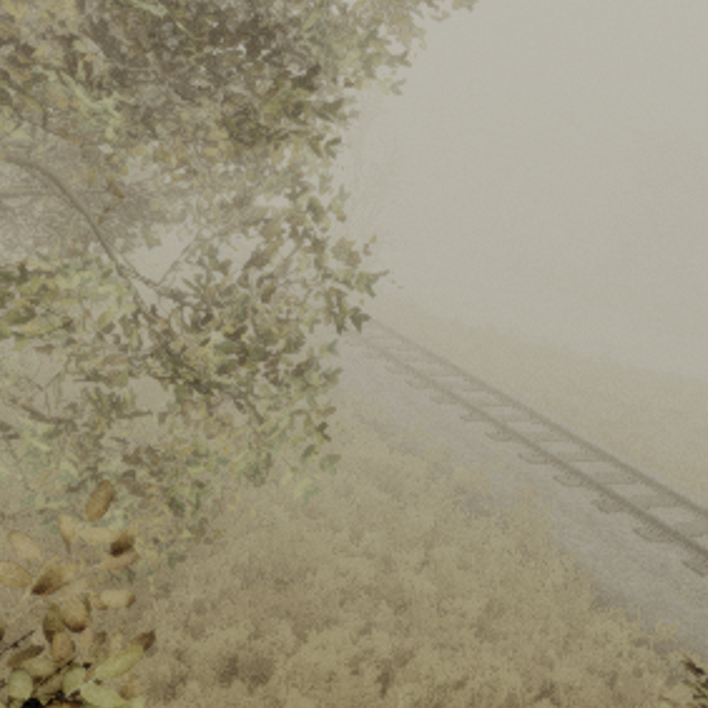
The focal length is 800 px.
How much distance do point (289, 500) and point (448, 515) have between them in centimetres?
236

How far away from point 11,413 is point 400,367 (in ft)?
29.6

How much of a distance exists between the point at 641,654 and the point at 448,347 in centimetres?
1500

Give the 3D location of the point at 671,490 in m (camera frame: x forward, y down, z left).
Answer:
(14.50, 2.51, -5.93)

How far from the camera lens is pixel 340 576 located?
33.9 feet

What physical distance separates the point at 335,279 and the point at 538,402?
50.8ft

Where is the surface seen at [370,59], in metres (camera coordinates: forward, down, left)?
(5.38, -2.04, -0.13)

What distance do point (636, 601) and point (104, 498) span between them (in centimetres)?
931

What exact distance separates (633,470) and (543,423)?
2.64m

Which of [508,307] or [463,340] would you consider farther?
[508,307]

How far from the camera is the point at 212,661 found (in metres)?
8.81

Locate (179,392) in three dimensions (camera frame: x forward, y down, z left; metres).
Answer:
(5.81, 0.22, 1.12)

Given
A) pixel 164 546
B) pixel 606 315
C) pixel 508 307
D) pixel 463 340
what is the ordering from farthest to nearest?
pixel 606 315 → pixel 508 307 → pixel 463 340 → pixel 164 546

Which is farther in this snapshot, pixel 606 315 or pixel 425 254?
pixel 425 254

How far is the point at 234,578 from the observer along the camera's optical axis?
34.3 ft

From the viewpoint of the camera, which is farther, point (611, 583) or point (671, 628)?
point (611, 583)

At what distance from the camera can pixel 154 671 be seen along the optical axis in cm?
849

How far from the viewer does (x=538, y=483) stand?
14.3 meters

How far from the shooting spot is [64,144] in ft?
33.2

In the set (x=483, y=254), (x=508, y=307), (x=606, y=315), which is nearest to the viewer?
(x=508, y=307)

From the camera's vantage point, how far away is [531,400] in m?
21.0
